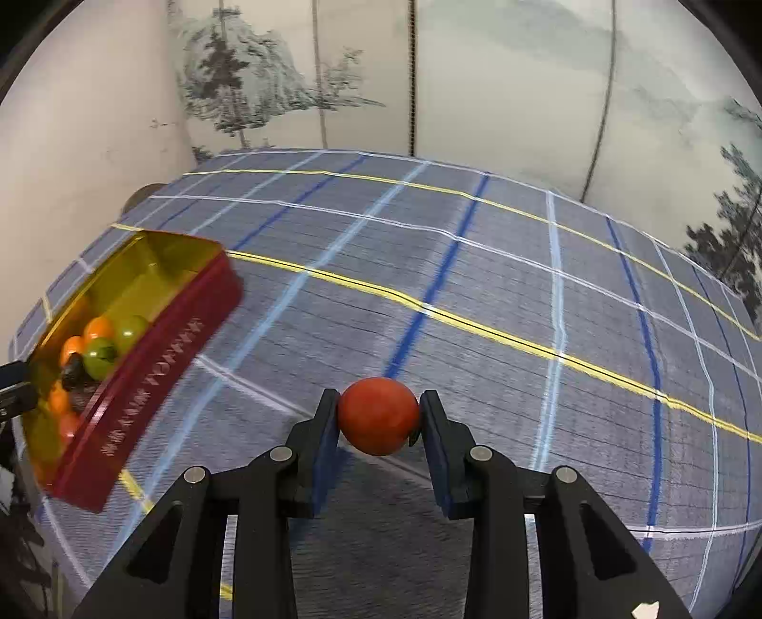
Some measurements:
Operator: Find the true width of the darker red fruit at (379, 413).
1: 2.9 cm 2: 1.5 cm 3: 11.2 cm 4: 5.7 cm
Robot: 1
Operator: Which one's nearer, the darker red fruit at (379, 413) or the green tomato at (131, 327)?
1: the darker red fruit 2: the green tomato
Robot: 1
